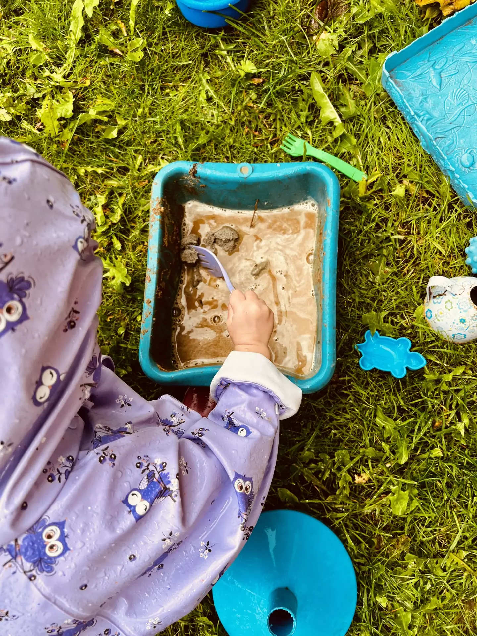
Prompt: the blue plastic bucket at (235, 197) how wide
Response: Approximately 0.290 m

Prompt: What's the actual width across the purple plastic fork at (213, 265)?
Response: Approximately 0.021 m

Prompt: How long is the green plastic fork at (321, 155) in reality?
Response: Approximately 0.133 m

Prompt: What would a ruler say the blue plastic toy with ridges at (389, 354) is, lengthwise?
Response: Approximately 0.099 m

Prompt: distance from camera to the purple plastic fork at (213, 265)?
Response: Approximately 0.869 m

